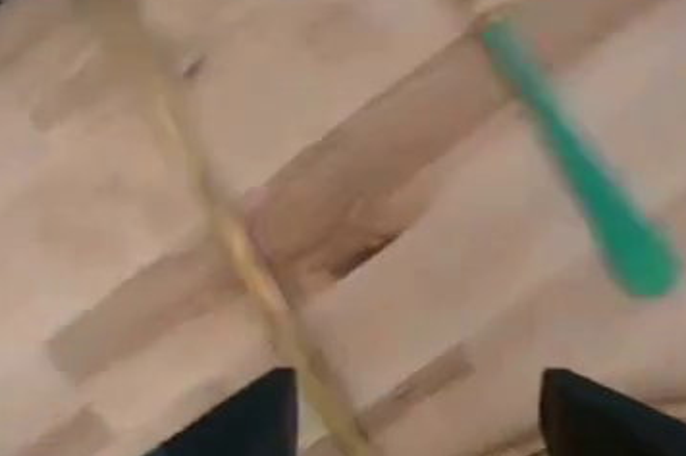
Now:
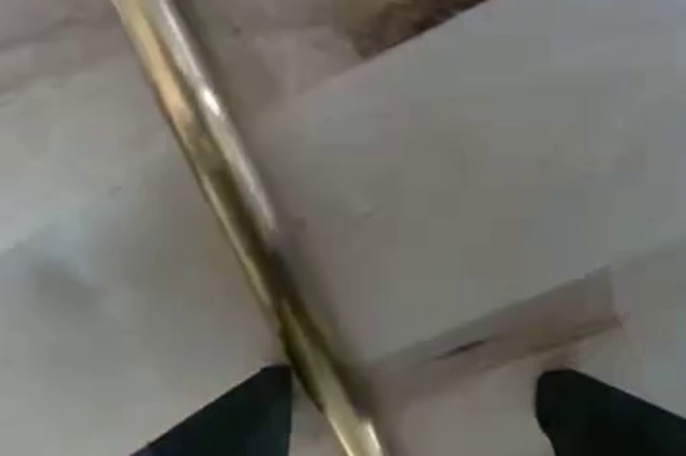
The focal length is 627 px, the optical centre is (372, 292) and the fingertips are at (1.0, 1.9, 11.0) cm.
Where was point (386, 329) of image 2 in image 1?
[365, 391]
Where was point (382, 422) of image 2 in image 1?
[371, 442]
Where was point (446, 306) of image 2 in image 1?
[389, 377]
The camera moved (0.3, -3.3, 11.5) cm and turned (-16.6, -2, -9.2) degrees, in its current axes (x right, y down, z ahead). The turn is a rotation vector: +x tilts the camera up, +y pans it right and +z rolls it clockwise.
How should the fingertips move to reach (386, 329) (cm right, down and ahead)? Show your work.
In image 1: (365, 391)
Lens distortion: small
Corrected for the turn = (365, 391) rotated by (16.6, 2, 9.2) degrees = (386, 208)
Disparity in y = 208 − 329 = -121 px
Pixels from centre = 208 − 292 = -84 px
Depth = (focal length × move down − pixels from centre × move ahead) ÷ disparity = (627 × (-3.3) − (-84) × 11.5) ÷ (-121) = (-2069.1 − (-966)) ÷ (-121) = -1103.1 ÷ (-121) = 9.1 cm
Right of the camera = (x − centre x) × depth ÷ focal length = (386 − 372) × 9.1 ÷ 627 = 0.2 cm
Down from the camera = (y − centre y) × depth ÷ focal length = (329 − 292) × 9.1 ÷ 627 = 0.5 cm
From the fingertips = (right, down, depth) − fingertips = (0.2, 0.5, 9.1) − (1.0, 1.9, 11.0) = (-0.8, -1.4, -1.9) cm
Between the fingers? no
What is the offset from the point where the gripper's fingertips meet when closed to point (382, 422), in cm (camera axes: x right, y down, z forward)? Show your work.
In image 1: (371, 442)
Lens distortion: small
Corrected for the turn = (371, 442) rotated by (16.6, 2, 9.2) degrees = (384, 258)
Disparity in y = 258 − 422 = -164 px
Pixels from centre = 258 − 292 = -34 px
Depth = (focal length × move down − pixels from centre × move ahead) ÷ disparity = (627 × (-3.3) − (-34) × 11.5) ÷ (-164) = (-2069.1 − (-391)) ÷ (-164) = -1678.1 ÷ (-164) = 10.2 cm
Right of the camera = (x − centre x) × depth ÷ focal length = (382 − 372) × 10.2 ÷ 627 = 0.2 cm
Down from the camera = (y − centre y) × depth ÷ focal length = (422 − 292) × 10.2 ÷ 627 = 2.1 cm
From the fingertips = (right, down, depth) − fingertips = (0.2, 2.1, 10.2) − (1.0, 1.9, 11.0) = (-0.8, 0.2, -0.8) cm
Between the fingers? yes
